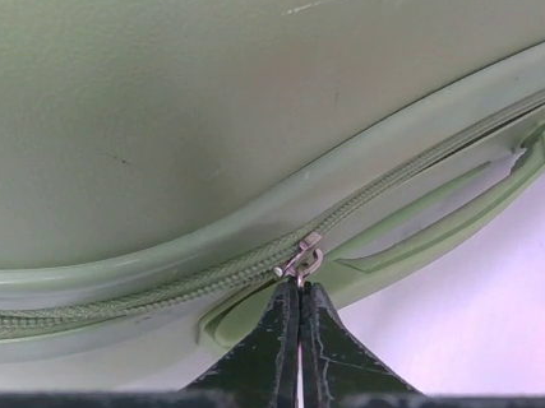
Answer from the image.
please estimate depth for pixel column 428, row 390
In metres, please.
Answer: ~0.252 m
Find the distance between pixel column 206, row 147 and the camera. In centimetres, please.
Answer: ~10.5 cm
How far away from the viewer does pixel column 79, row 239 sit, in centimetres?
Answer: ~10.8 cm
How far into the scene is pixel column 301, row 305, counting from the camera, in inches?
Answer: ~4.8 in
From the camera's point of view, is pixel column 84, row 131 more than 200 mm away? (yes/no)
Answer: no
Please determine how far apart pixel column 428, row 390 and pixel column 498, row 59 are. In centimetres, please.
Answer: ~17.1 cm
